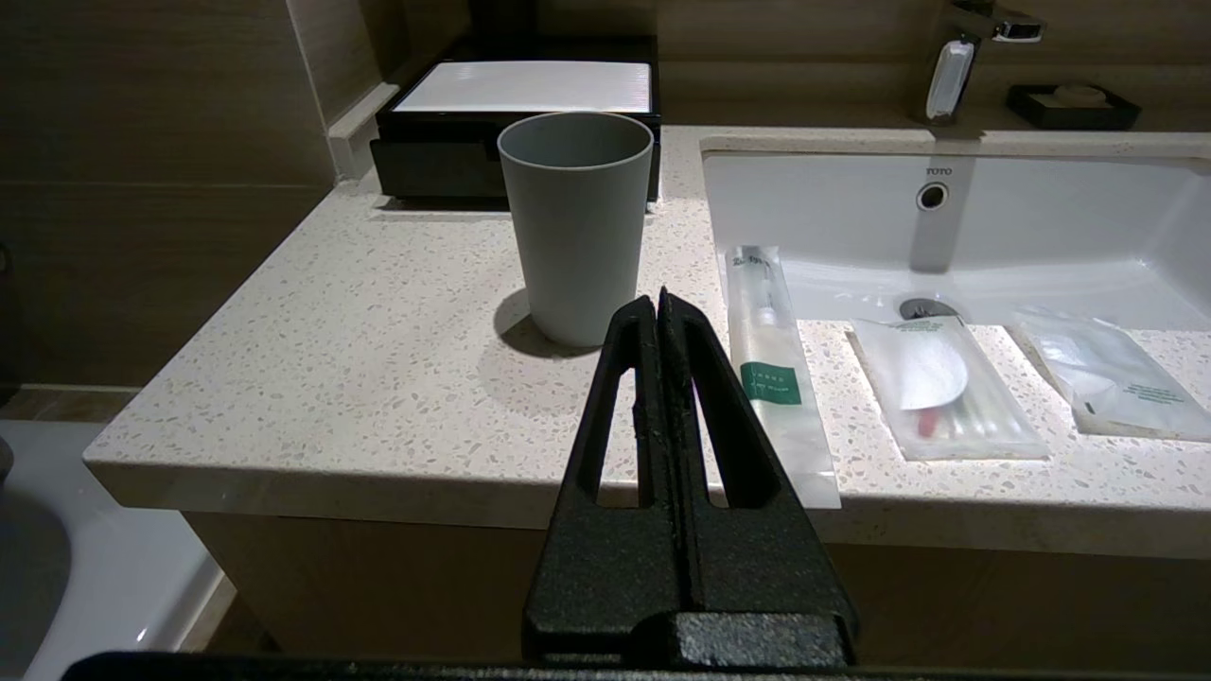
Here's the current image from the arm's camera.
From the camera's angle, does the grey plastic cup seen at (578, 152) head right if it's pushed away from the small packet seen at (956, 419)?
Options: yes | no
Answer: no
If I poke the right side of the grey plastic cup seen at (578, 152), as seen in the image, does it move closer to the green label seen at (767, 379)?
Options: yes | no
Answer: no
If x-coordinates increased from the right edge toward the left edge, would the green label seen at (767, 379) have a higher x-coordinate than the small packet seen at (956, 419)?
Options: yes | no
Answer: yes
